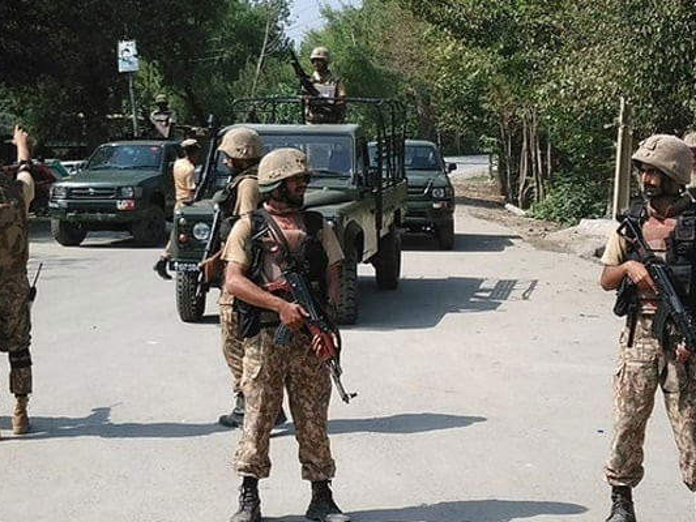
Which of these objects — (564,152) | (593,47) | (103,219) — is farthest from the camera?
(564,152)

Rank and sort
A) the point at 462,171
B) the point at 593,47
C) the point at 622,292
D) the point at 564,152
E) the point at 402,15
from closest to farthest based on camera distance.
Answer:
the point at 622,292, the point at 593,47, the point at 564,152, the point at 402,15, the point at 462,171

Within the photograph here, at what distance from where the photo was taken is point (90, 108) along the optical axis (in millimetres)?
33944

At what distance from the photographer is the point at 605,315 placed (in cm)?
1251

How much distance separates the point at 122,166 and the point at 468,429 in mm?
14664

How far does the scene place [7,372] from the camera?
932 cm

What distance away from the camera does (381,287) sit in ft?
46.9

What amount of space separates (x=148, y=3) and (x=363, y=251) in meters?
22.6

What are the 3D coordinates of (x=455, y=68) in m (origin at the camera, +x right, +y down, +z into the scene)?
(2.46, -4.42, 28.24)

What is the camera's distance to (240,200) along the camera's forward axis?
7.26 meters

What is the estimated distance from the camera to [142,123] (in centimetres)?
3808

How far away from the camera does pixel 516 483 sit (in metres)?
6.43

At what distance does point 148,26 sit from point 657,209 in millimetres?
29536

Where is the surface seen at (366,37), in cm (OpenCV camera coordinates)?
(80, -981, 5397)

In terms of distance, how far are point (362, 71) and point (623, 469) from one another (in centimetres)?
4841

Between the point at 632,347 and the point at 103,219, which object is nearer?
the point at 632,347

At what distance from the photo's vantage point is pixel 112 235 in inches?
892

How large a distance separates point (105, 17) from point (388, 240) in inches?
652

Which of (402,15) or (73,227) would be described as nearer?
(73,227)

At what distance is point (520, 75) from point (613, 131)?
229 centimetres

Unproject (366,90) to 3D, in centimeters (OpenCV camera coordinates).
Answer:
(78, -727, 5253)

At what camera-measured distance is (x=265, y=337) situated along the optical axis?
219 inches

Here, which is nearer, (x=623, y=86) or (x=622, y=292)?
(x=622, y=292)
